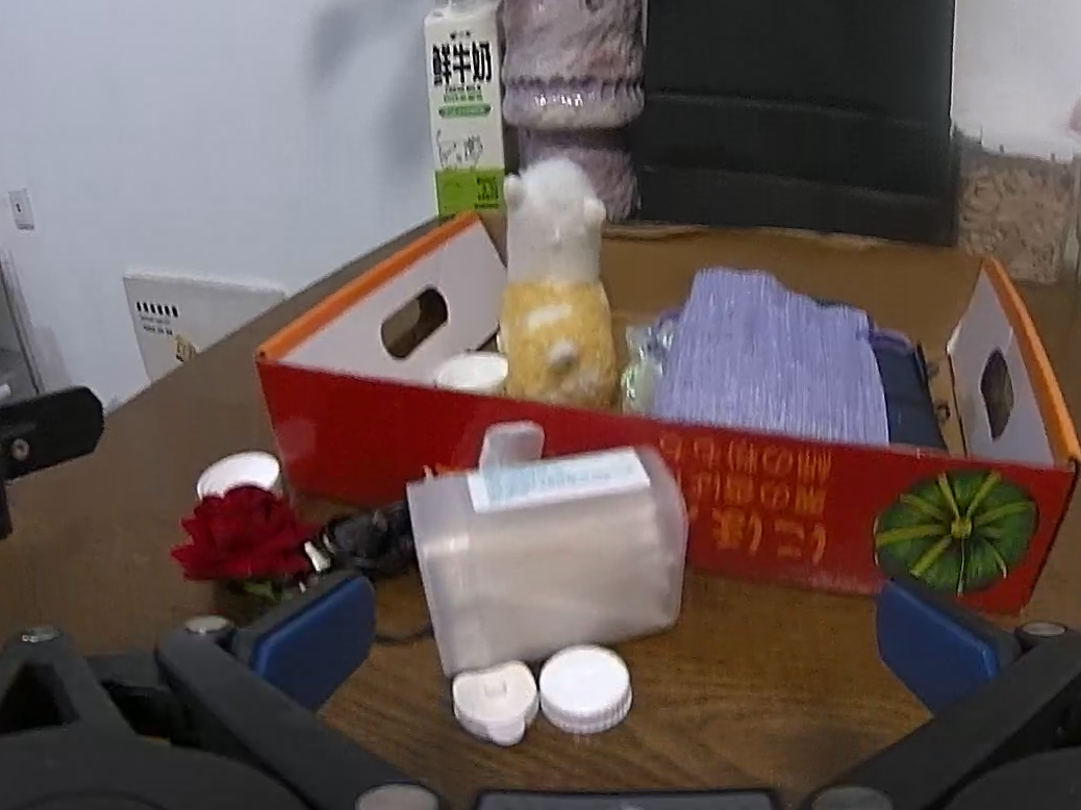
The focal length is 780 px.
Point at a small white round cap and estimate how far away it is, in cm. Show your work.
Pixel: (583, 680)
Edge pixels: (539, 690), (631, 690)
Size in pixels = 631 - 539 = 92 px
Real size: about 2.9 cm
Distance from the camera = focal length * real size / size in pixels = 780 * 2.9 / 92 = 24.6 cm
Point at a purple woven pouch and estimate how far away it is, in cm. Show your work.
Pixel: (774, 360)
Edge pixels: (672, 341), (876, 367)
Size in pixels = sqrt((876 - 672)^2 + (367 - 341)^2) = 206 px
Real size: about 9.3 cm
Distance from the camera = focal length * real size / size in pixels = 780 * 9.3 / 206 = 35.2 cm
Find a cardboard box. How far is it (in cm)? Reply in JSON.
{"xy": [792, 510], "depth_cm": 26.7}
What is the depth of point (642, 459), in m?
0.253
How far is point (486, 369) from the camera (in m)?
0.416
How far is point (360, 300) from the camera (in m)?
0.377
